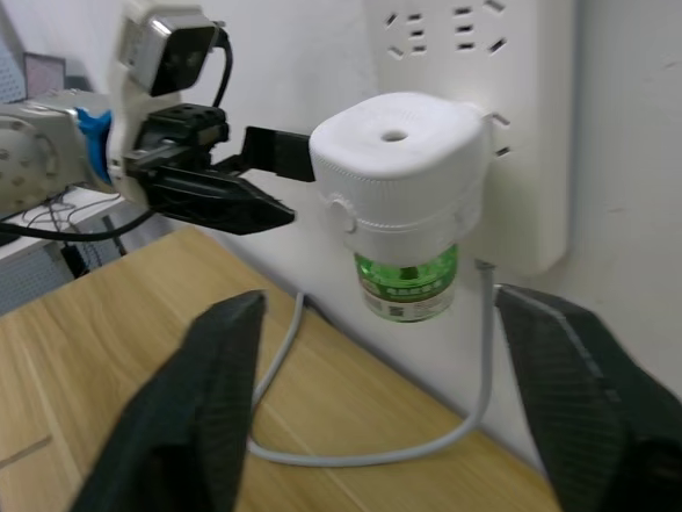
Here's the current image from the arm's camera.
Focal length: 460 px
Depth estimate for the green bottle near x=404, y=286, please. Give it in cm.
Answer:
Close to 18.3 cm.
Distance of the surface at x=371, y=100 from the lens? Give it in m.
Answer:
0.184 m or so.
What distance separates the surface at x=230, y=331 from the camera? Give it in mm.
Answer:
Roughly 82 mm.
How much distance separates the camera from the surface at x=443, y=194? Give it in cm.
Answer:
Roughly 15.8 cm.
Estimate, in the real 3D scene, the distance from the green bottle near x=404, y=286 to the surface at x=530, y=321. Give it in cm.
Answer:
Around 9.5 cm, point to point.
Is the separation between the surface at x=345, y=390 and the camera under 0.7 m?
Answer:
yes
